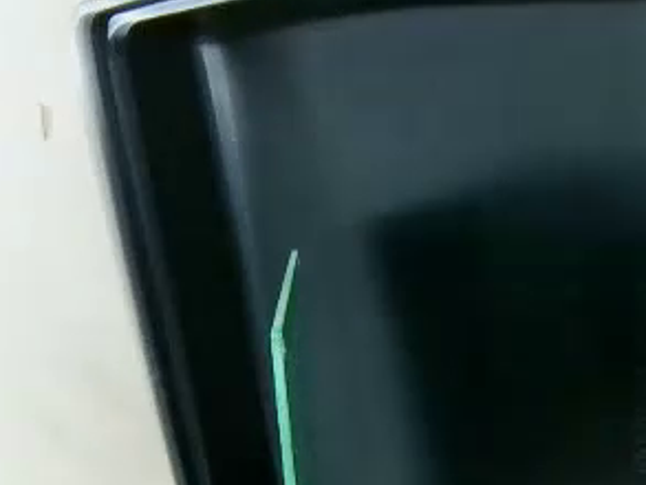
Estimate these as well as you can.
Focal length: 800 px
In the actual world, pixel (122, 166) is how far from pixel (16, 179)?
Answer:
Around 11.7 centimetres.
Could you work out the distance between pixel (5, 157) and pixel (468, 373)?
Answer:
Around 19.8 centimetres.
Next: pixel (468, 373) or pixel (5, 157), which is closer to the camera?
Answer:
Pixel (468, 373).
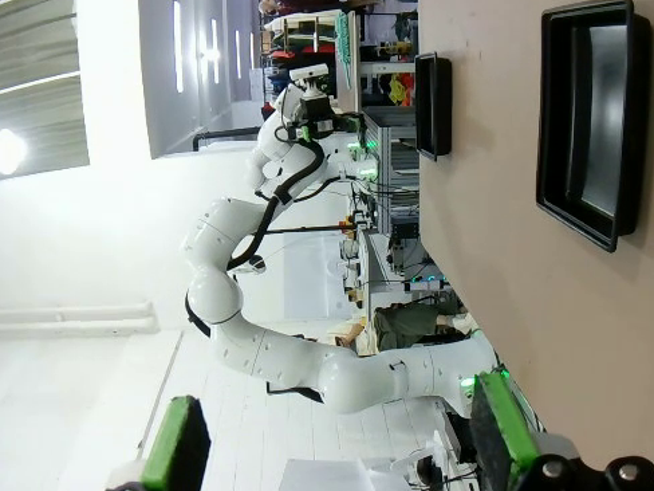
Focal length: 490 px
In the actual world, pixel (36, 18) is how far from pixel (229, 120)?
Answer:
Around 317.5 centimetres.
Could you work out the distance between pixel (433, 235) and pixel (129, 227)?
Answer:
Around 399.1 centimetres.
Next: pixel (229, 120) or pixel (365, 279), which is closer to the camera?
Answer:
Pixel (365, 279).
